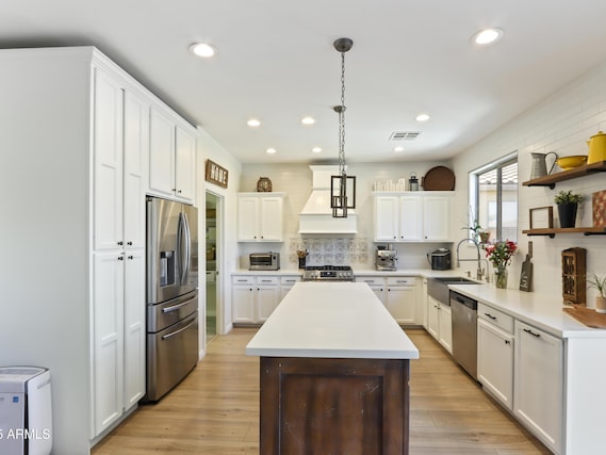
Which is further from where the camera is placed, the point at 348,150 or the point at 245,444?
the point at 348,150

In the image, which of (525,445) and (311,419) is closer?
(311,419)

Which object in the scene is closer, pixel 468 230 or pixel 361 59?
pixel 361 59

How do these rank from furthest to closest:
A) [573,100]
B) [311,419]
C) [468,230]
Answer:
[468,230], [573,100], [311,419]

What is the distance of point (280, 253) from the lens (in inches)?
219

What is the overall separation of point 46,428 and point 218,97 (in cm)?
267

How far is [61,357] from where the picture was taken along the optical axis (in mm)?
2116

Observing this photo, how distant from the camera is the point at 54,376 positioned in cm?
212

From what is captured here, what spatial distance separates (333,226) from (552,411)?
11.6 feet

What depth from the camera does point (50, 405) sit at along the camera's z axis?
6.87ft

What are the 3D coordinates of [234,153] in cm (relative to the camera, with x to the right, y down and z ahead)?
(-102, -111, 497)

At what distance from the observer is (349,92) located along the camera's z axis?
9.13 feet

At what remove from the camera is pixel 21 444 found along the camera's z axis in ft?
6.36

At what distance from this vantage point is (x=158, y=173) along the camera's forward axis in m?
2.87

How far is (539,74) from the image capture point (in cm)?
241

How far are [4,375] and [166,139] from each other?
2.03 metres

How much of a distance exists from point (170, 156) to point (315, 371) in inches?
95.9

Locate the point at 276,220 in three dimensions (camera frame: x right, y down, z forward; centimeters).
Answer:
(-42, -12, 527)

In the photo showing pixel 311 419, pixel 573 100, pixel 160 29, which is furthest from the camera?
pixel 573 100

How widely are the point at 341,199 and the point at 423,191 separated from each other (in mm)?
3181

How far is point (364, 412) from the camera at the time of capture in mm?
1512

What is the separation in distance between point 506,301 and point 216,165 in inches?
138

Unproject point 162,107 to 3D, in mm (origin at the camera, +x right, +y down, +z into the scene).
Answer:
(-1221, -1050, 2893)
